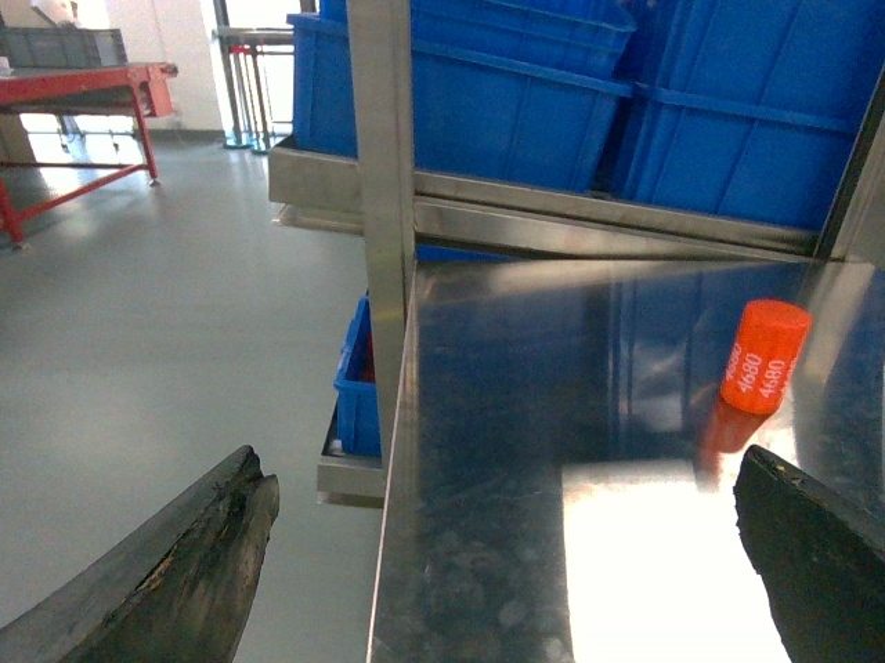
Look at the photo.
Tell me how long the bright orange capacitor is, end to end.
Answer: About 9.2 centimetres.
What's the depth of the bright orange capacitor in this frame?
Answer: About 41.8 centimetres.
